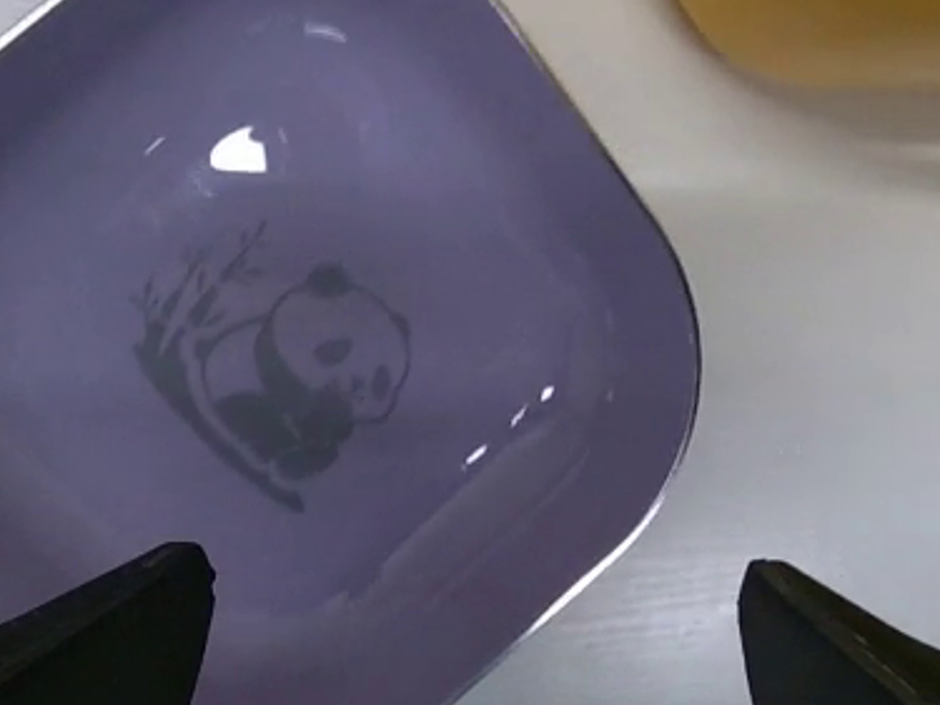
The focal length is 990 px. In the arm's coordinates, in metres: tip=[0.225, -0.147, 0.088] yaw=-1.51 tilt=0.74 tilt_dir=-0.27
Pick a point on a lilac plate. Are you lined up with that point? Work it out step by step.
Lilac plate: pixel (246, 355)
Going straight down, the gripper lands at: (385, 471)
Error right in the picture ≈ -0.029 m
Error up in the picture ≈ 0.027 m
Picture right, in the arm's axes = (cos(yaw), sin(yaw)) = (cos(-1.51), sin(-1.51)) = (0.061, -0.998)
Picture up, in the arm's axes = (-sin(yaw), cos(yaw)) = (0.998, 0.061)
Move = error right × picture right + error up × picture up = -0.029 × (0.061, -0.998) + 0.027 × (0.998, 0.061) = (0.025, 0.031) m
Goal = tip + move = (0.225, -0.147) + (0.025, 0.031) = (0.250, -0.116) m
Distance to move = √(0.025² + 0.031²) = 0.040 m
Lined up (within 0.02 m)? 0.040 ≥ 0.02, so no
